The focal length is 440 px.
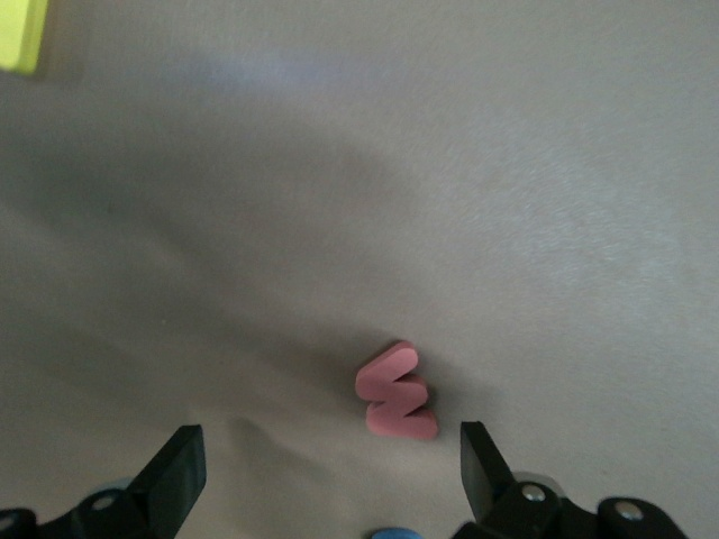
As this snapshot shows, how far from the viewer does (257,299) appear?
6.13 inches

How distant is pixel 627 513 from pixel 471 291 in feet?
0.255

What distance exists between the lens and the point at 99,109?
0.145 meters

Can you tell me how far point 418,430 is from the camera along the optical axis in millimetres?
155

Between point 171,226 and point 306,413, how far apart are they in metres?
0.084

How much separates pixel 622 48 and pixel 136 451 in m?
0.225

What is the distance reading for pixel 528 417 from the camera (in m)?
0.162

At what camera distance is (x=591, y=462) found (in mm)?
165

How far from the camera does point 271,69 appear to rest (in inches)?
5.57

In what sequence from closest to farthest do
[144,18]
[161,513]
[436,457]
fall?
[161,513] < [144,18] < [436,457]

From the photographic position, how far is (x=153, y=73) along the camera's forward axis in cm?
14.2

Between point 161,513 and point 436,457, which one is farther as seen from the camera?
point 436,457

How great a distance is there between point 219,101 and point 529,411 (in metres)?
0.156

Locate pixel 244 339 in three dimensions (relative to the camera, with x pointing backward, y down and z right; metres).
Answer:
(-0.159, 0.025, -0.043)

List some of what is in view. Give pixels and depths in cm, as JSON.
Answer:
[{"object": "pink letter", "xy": [398, 392], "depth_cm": 15.3}]

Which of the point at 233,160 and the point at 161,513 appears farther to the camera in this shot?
the point at 233,160

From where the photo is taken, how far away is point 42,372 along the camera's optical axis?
0.163 meters

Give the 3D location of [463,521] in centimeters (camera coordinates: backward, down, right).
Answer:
(-17.0, 9.9, 4.0)
